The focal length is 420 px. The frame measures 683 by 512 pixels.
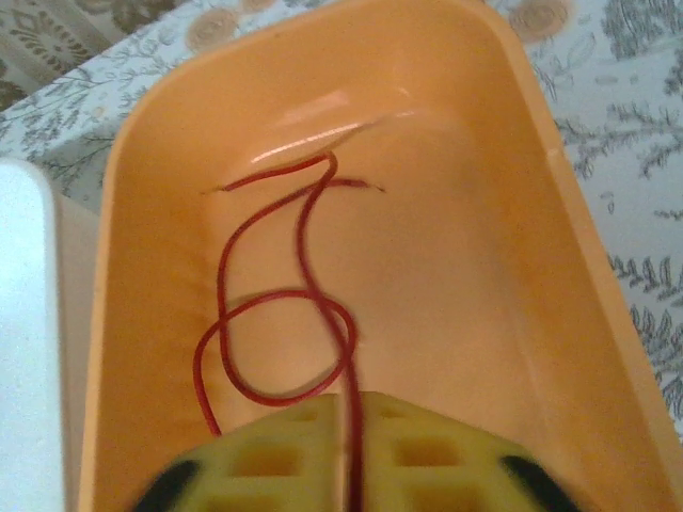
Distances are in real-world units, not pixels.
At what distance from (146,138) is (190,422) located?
0.121 metres

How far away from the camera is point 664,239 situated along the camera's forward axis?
6.45 inches

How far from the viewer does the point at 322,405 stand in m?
0.083

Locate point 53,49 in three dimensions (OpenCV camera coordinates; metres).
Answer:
(-0.218, -0.155, 0.310)

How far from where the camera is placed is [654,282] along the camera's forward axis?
16.0 cm

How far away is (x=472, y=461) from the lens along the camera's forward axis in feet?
0.206

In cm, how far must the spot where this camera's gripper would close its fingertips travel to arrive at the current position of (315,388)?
8.9

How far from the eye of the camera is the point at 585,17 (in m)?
0.204

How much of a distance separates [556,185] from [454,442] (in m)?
0.081

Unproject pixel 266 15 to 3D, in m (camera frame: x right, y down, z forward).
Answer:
(-0.051, -0.156, 0.269)

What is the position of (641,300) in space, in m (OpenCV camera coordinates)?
(0.115, 0.017, 0.160)

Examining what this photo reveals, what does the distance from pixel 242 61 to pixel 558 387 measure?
0.179 metres

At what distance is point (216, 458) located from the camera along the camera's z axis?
6.5cm

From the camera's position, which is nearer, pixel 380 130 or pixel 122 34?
pixel 380 130

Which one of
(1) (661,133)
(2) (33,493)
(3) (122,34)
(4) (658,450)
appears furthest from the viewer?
(3) (122,34)

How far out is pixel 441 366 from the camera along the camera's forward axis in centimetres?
16.8

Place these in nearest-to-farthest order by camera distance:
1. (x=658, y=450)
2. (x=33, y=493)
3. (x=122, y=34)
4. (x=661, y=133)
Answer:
(x=658, y=450) → (x=661, y=133) → (x=33, y=493) → (x=122, y=34)

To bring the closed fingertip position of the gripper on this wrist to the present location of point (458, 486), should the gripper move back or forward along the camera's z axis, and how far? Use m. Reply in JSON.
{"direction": "back", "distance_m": 0.035}

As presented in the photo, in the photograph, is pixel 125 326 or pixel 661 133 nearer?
pixel 125 326

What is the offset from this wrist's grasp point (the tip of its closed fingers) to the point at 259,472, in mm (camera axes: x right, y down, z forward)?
(-16, 2, -22)

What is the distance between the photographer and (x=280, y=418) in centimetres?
7.7

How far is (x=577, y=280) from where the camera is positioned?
0.116 meters

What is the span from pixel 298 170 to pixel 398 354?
0.107m

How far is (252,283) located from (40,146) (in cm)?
21.2

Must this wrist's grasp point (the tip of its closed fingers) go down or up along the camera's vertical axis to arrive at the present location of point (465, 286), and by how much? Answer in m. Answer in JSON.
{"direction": "up", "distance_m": 0.023}

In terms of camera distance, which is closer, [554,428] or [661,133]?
[554,428]

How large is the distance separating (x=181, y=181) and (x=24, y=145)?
191 mm
